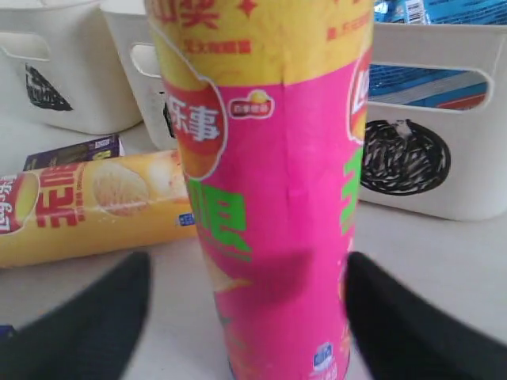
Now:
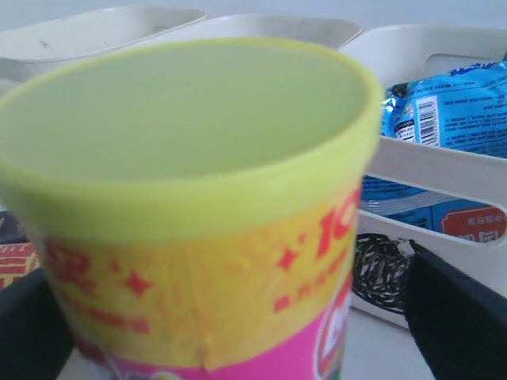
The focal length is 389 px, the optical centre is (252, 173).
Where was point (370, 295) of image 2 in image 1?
[374, 183]
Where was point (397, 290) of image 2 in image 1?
[397, 172]
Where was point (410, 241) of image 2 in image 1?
[407, 120]
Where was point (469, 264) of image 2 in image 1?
[457, 132]
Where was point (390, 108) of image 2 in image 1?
[384, 11]
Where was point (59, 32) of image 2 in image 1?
out of view
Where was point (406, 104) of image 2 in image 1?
[397, 6]
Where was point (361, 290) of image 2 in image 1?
[366, 179]
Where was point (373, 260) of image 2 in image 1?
[375, 147]
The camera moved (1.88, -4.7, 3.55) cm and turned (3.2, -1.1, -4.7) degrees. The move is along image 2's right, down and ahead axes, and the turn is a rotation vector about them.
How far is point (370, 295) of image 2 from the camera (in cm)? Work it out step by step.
Match in image 1: (374, 183)
Lens distortion: small
Corrected for the turn = (374, 183) rotated by (-3.2, 1.1, 4.7) degrees = (381, 215)
Parallax in y = 215 - 295 = -80 px
Pixels from centre = 215 - 173 = 42 px
Depth = (focal length · move down - pixels from centre · move ahead) / parallax = (389 · (-4.7) - 42 · 3.55) / (-80) = (-1828.3 - 149.1) / (-80) = -1977.4 / (-80) = 24.7 cm
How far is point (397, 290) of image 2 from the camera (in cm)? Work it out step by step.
Match in image 1: (397, 172)
Lens distortion: small
Corrected for the turn = (397, 172) rotated by (-3.2, 1.1, 4.7) degrees = (405, 206)
Parallax in y = 206 - 290 = -84 px
Pixels from centre = 206 - 173 = 33 px
Depth = (focal length · move down - pixels from centre · move ahead) / parallax = (389 · (-4.7) - 33 · 3.55) / (-84) = (-1828.3 - 117.15) / (-84) = -1945.45 / (-84) = 23.2 cm
